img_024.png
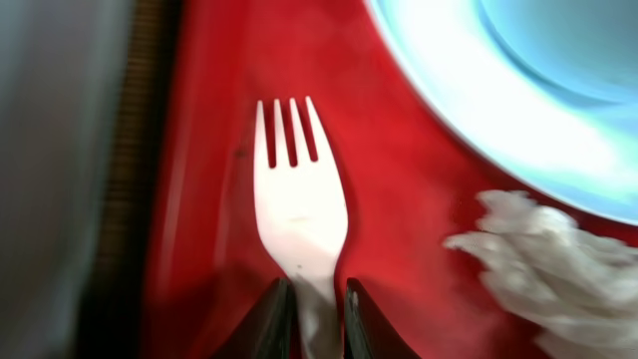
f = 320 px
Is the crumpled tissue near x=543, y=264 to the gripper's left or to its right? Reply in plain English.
The crumpled tissue near x=543, y=264 is positioned to the gripper's right.
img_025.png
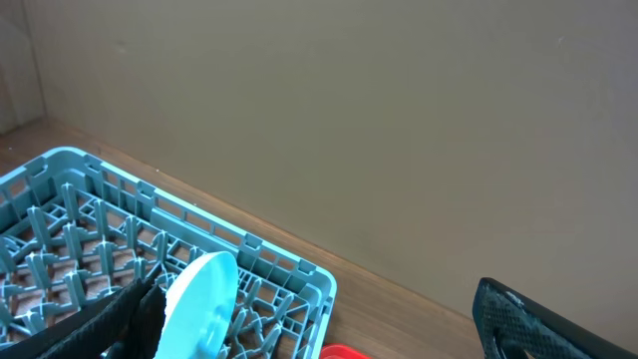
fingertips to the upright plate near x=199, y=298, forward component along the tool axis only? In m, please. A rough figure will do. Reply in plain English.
The remaining forward travel before the fingers are even with the upright plate near x=199, y=298 is 0.23 m.
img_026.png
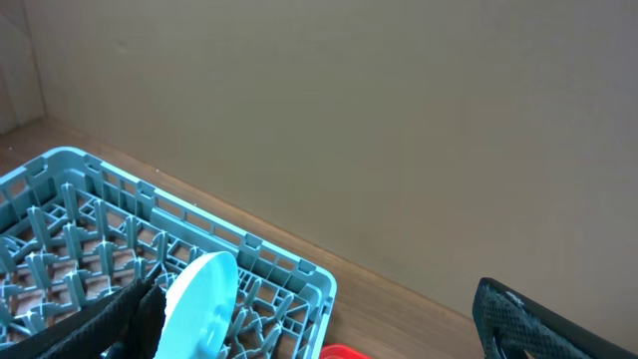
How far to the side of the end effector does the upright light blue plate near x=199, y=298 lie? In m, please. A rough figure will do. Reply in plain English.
The TCP must translate sideways to align with the upright light blue plate near x=199, y=298, by 0.15 m left.
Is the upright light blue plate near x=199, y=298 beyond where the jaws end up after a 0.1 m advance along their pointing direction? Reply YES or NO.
YES
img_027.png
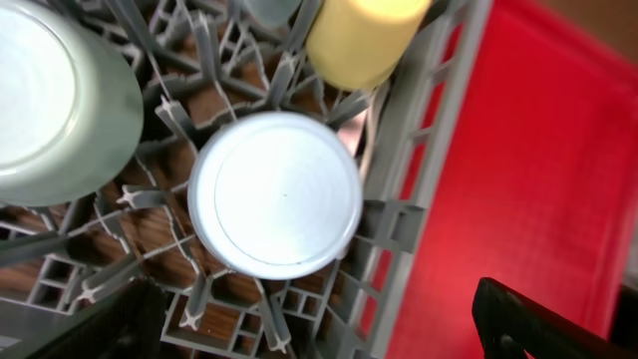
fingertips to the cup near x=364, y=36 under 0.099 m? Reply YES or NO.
NO
